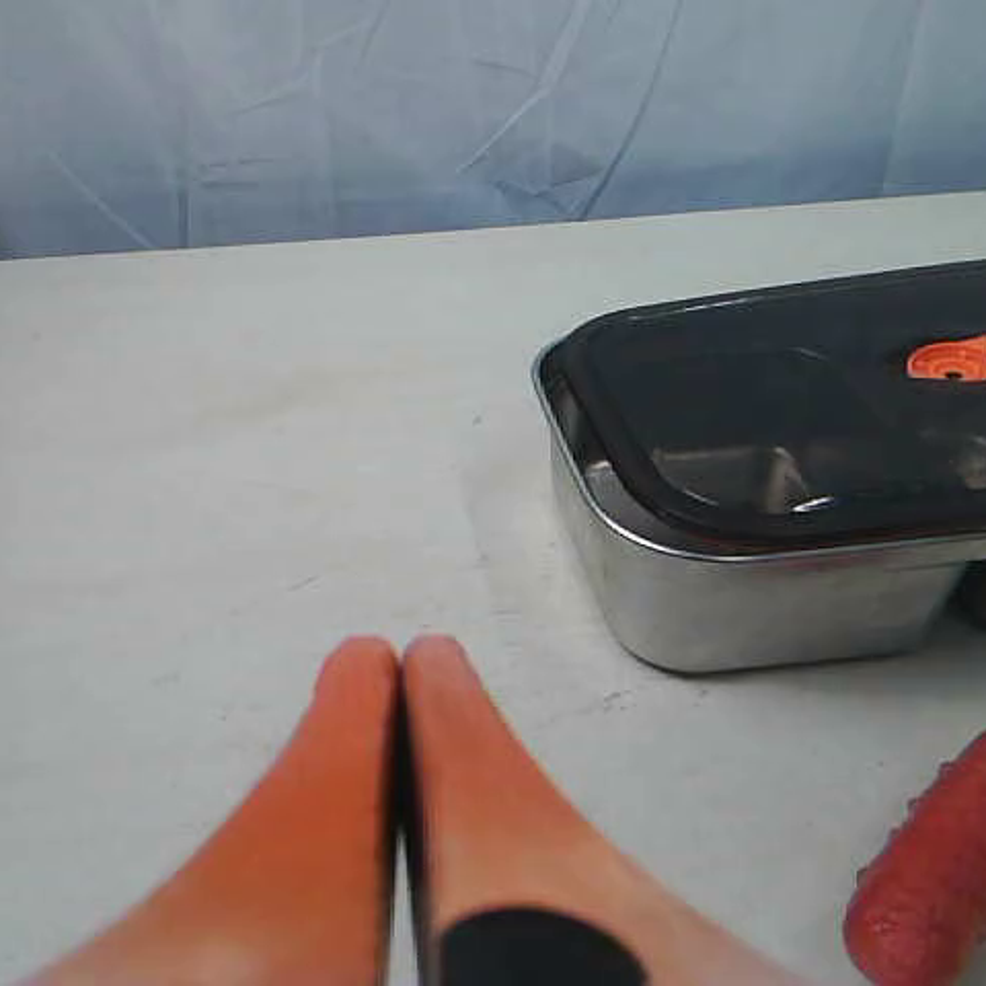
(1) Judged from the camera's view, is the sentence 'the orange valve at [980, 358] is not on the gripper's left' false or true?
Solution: true
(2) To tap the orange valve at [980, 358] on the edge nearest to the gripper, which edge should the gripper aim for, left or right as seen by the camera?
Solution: left
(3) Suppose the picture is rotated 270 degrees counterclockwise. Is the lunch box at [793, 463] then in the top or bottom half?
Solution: bottom
